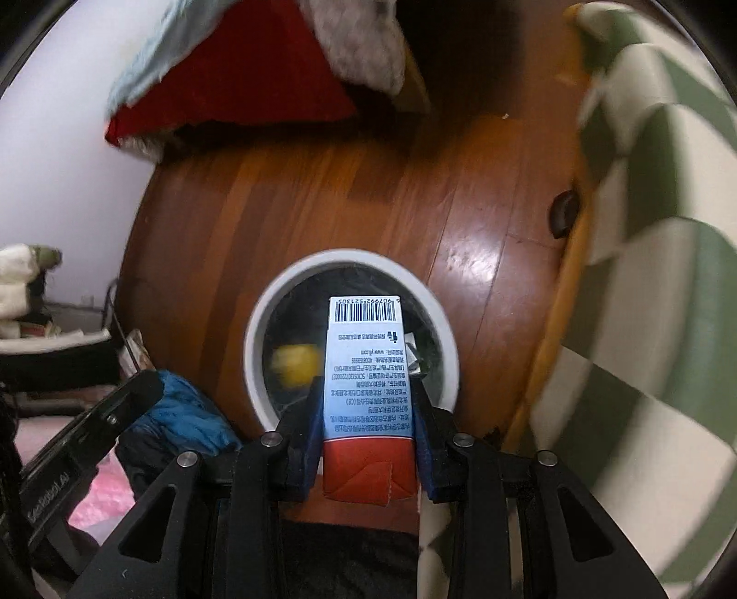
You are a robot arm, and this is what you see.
Estimate how far from the lens point (552,349) is.
That's 0.228 m.
Which of point (595,353) and point (359,483) is at the front, depth-wise?
That's point (359,483).
Estimate the distance between the camera and point (550,102).
About 0.434 m from the camera.
Find the real distance, not the image one, between point (557,463) and point (359,483).
Best guess: 0.067 m.
Who is nearer to the camera, point (245,83) or point (557,463)?
Closer: point (557,463)
How far back from the lens is point (343,366)?
Point (343,366) sits about 0.106 m away.
Judging from the image, how far is point (550,102) from point (245,83)?
About 0.751 m apart.
